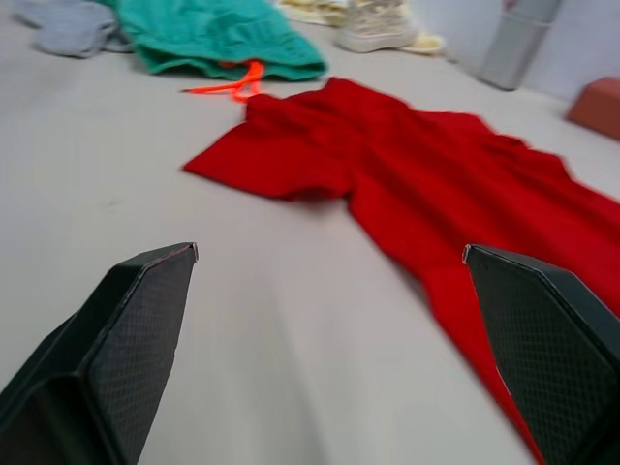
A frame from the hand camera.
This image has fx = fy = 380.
Please report the distance between the lens and the shirt near (426, 194). In inches, please. Answer in a sentence.
Answer:
The distance between the lens and the shirt near (426, 194) is 11.4 inches.
Please report the distance between the lens and the spot at pixel (431, 156). In inches, please. Answer in a sentence.
Answer:
The scene depth at the spot at pixel (431, 156) is 13.6 inches.
I want to know how far the spot at pixel (373, 34) is from the camera. In inches, please. Answer in a sentence.
Answer:
The photo places the spot at pixel (373, 34) at a depth of 25.6 inches.
Camera distance of the spot at pixel (157, 265) in inches? Answer in a sentence.
Answer:
The scene depth at the spot at pixel (157, 265) is 3.0 inches.
